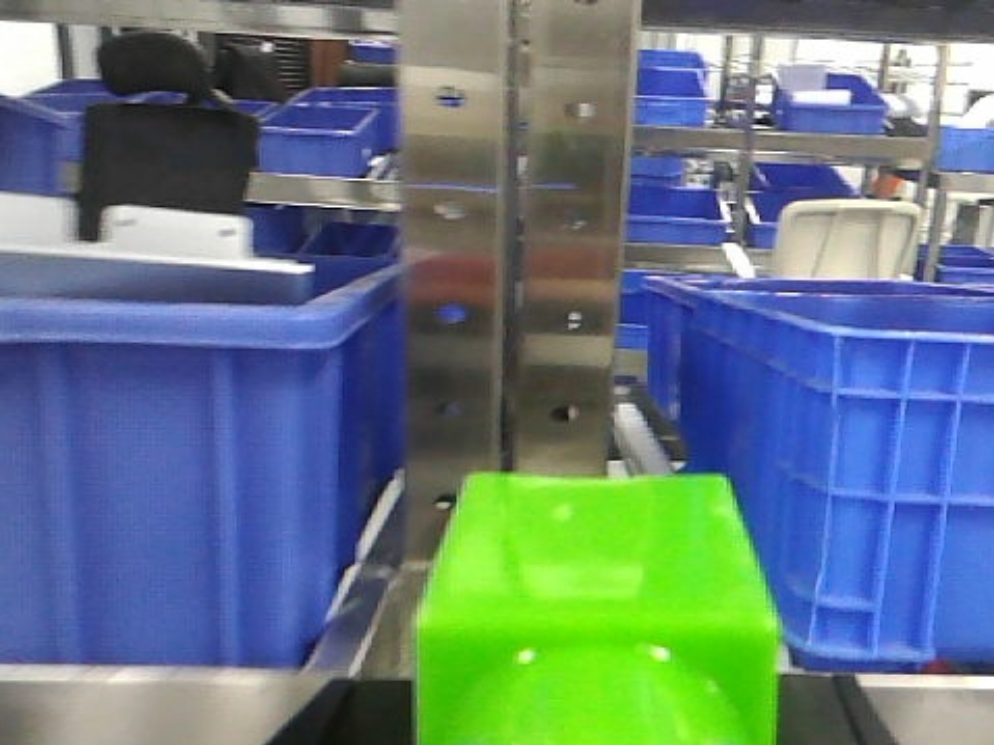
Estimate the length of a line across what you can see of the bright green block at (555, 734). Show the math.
True size: about 3.0 cm
Endpoints: (418, 734), (777, 734)
Size in the image = 777 - 418 = 359 px
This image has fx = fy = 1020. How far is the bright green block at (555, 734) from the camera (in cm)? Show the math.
Depth = focal length * true size / size in the image = 1020 * 3.0 / 359 = 8.5 cm
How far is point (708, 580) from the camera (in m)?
0.091
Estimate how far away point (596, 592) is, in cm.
8.8
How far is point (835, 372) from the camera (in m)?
0.468
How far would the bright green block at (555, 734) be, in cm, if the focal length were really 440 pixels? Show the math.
Depth = focal length * true size / size in the image = 440 * 3.0 / 359 = 3.7 cm
